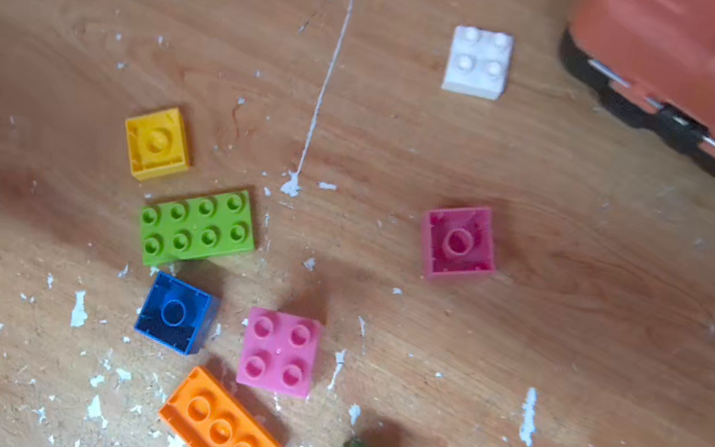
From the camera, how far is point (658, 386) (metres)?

0.254 metres or so.

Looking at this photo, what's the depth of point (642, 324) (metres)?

Estimated at 0.262 metres.

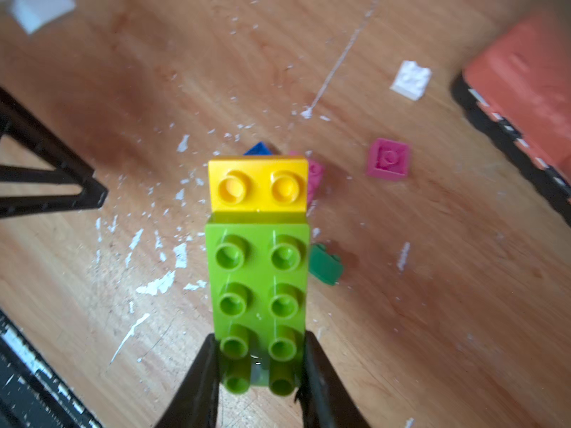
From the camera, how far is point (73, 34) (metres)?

0.254 metres or so.

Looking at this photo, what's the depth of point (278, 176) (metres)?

Estimated at 0.075 metres.

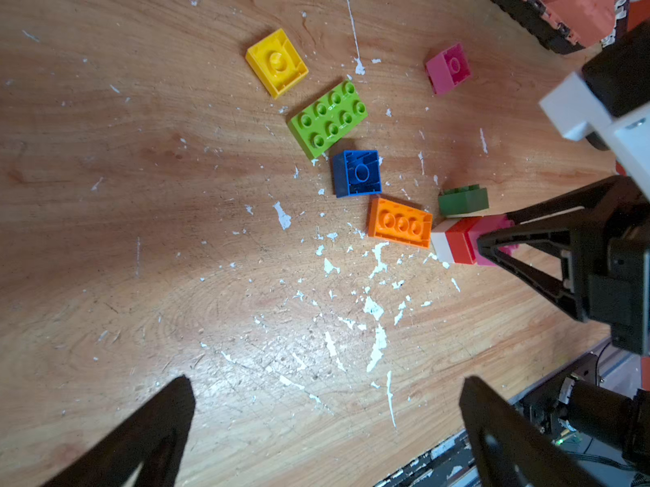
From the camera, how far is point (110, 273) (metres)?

0.158 metres or so.

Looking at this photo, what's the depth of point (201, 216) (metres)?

Estimated at 0.179 metres.

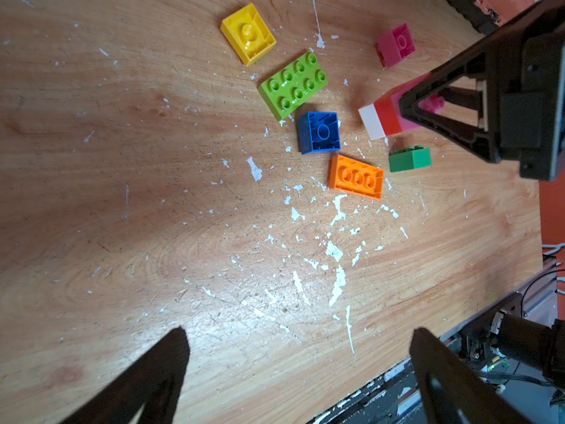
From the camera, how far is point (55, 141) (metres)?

0.152 metres or so.

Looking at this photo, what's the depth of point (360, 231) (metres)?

Estimated at 0.256 metres.

